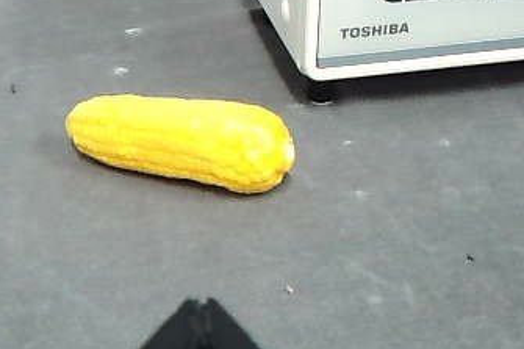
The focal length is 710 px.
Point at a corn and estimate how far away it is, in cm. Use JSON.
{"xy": [180, 141], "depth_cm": 36.4}
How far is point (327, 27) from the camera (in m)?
0.415
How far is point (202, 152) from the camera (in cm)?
36.0
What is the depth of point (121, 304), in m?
0.308
